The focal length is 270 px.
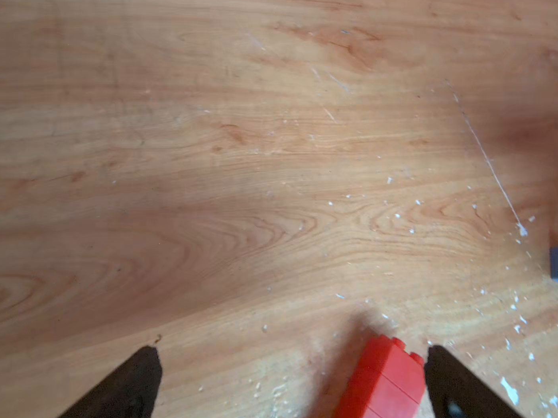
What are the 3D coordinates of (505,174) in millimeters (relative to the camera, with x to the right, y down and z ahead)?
(242, -34, 275)

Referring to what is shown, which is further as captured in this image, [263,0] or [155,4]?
[263,0]

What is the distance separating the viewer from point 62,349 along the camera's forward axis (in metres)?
0.165

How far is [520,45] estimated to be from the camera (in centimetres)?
34.7

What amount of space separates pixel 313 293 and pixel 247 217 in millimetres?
74

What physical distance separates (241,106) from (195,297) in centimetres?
15.1

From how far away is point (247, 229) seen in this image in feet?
0.676

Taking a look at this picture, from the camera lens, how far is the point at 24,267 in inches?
6.81

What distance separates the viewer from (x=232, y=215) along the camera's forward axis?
20.7 cm

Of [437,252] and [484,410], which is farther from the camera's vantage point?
[437,252]

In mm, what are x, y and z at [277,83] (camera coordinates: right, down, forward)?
(-1, -110, 250)

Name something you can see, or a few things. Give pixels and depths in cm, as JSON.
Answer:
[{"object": "red brick", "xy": [384, 390], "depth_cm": 16.2}]

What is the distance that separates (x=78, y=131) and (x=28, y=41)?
3.31 inches

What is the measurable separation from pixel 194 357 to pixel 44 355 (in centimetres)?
8.4

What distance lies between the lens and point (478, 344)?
0.215 metres

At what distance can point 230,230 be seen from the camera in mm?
203

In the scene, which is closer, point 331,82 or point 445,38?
point 331,82

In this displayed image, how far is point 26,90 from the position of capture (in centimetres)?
20.4
